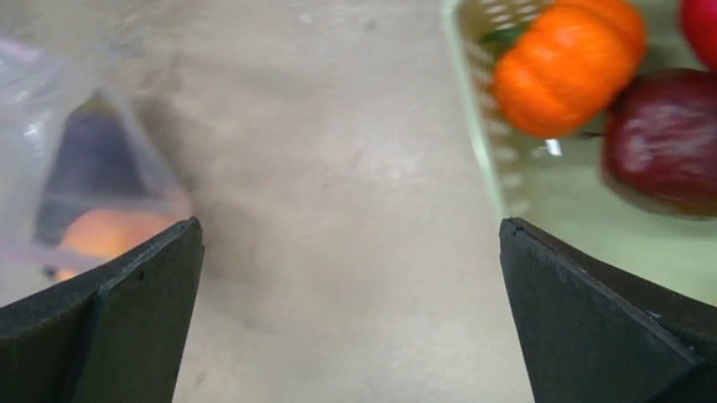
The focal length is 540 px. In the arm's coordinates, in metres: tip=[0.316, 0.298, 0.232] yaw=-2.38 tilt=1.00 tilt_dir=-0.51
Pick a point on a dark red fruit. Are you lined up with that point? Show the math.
Dark red fruit: at (698, 150)
Spot straight below the gripper: (496, 225)
Offset right in the picture ≈ 0.103 m
Offset up in the picture ≈ 0.034 m
Picture right, in the arm's axes = (cos(yaw), sin(yaw)) = (cos(-2.38), sin(-2.38)) = (-0.724, -0.690)
Picture up, in the arm's axes = (-sin(yaw), cos(yaw)) = (0.690, -0.724)
Move = offset right × picture right + offset up × picture up = 0.103 × (-0.724, -0.690) + 0.034 × (0.690, -0.724) = (-0.051, -0.096) m
Goal = tip + move = (0.316, 0.298) + (-0.051, -0.096) = (0.265, 0.202) m
Distance to move = √((-0.051)² + (-0.096)²) = 0.109 m
Lined up (within 0.02 m)? 0.109 ≥ 0.02, so no
